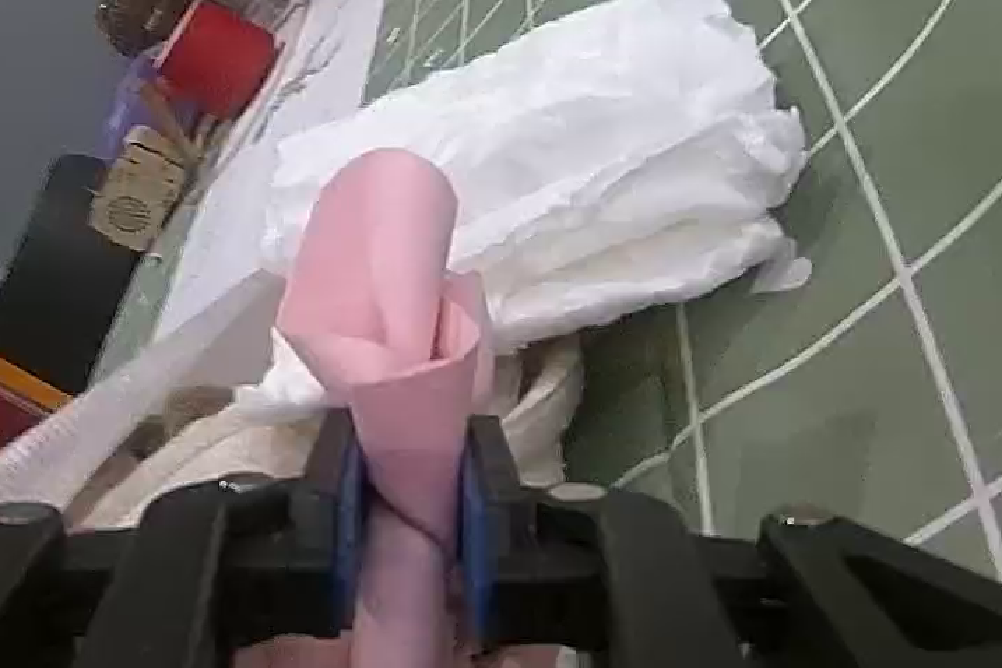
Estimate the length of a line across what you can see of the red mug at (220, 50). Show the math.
Physical size ≈ 8.8 cm
Edge pixels: (193, 101), (240, 15)
Size in pixels = sqrt((240 - 193)^2 + (101 - 15)^2) = 98 px
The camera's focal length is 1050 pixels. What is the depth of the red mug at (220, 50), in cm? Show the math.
Distance = focal length * physical size / size in pixels = 1050 * 8.8 / 98 = 94.3 cm
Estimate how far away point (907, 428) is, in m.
0.146
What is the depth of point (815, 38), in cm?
22.4
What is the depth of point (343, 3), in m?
0.786
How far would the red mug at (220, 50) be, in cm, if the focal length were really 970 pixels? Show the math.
Distance = focal length * physical size / size in pixels = 970 * 8.8 / 98 = 87.1 cm
